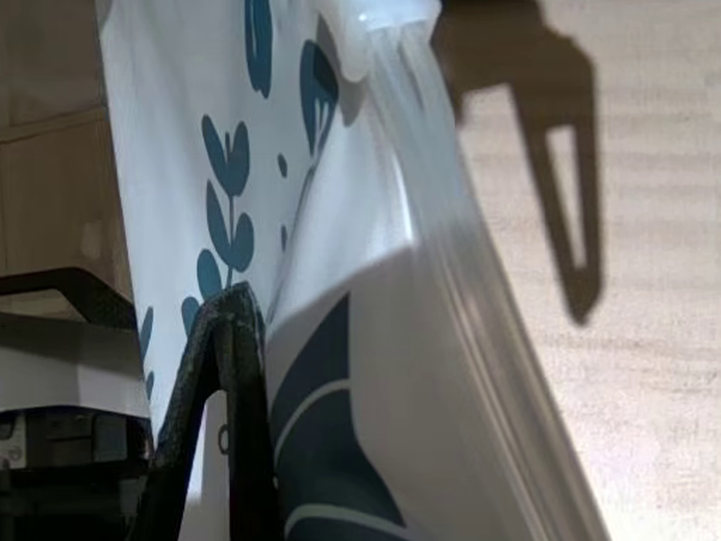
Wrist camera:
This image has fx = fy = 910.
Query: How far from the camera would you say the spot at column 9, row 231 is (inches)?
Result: 43.9 inches
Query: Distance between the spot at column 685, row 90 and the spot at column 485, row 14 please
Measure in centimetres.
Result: 5.8 centimetres
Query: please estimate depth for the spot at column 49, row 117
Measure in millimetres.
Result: 1164 millimetres
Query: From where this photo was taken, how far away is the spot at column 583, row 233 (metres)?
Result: 0.256 metres
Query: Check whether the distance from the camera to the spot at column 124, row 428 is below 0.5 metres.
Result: no
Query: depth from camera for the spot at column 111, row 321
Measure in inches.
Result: 31.8 inches
